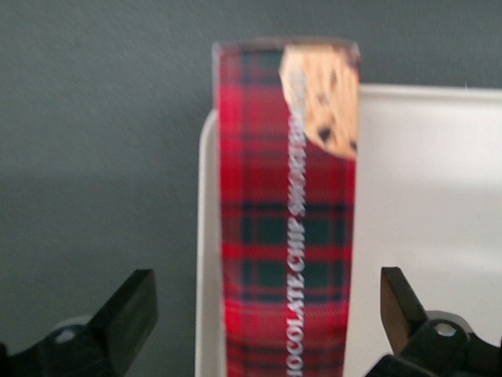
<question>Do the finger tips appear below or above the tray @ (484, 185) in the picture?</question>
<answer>The finger tips appear below the tray @ (484, 185) in the picture.</answer>
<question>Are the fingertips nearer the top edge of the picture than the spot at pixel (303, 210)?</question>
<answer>No.</answer>
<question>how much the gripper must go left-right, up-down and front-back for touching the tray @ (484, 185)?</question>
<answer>Travel 113 mm to the right, 25 mm up and 43 mm forward.</answer>
